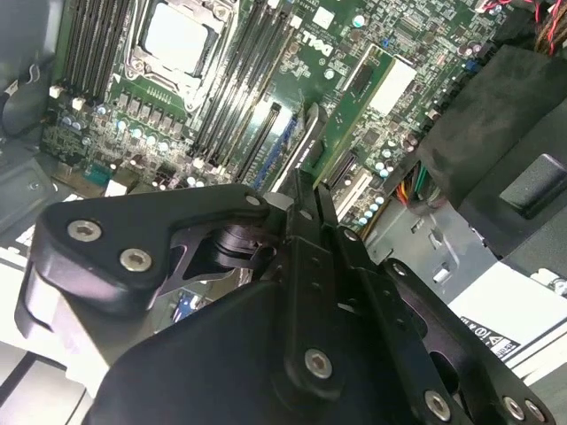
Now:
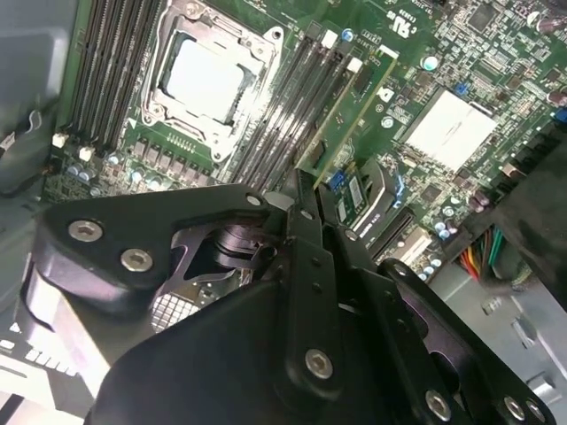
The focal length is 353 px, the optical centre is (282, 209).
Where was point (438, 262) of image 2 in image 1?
[382, 200]
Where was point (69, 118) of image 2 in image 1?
[63, 73]
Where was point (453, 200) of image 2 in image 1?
[390, 143]
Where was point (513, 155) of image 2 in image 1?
[435, 102]
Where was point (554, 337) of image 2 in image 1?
[453, 236]
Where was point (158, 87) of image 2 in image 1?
[137, 44]
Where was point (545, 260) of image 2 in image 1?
[445, 174]
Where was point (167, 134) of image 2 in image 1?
[147, 87]
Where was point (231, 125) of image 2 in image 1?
[200, 77]
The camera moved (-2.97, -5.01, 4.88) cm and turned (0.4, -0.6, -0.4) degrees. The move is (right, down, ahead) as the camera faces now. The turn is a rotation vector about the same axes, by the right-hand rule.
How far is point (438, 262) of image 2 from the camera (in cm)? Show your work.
In image 1: (382, 200)
Lens distortion: small
Without the rotation = (382, 200) rotated by (-0.4, 0.6, 0.4) degrees = (386, 203)
Parallax in y = 203 - 262 = -59 px
Pixels from centre = 203 - 209 = -6 px
Depth = (focal length * move down - pixels from centre * move ahead) / parallax = (353 * (-5.01) - (-6) * 4.88) / (-59) = (-1768.53 - (-29.28)) / (-59) = -1739.25 / (-59) = 29.5 cm
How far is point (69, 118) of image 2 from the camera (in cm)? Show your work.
In image 1: (63, 73)
Lens distortion: small
Without the rotation = (63, 73) rotated by (-0.4, 0.6, 0.4) degrees = (70, 75)
Parallax in y = 75 - 118 = -43 px
Pixels from centre = 75 - 209 = -134 px
Depth = (focal length * move down - pixels from centre * move ahead) / parallax = (353 * (-5.01) - (-134) * 4.88) / (-43) = (-1768.53 - (-653.92)) / (-43) = -1114.61 / (-43) = 25.9 cm
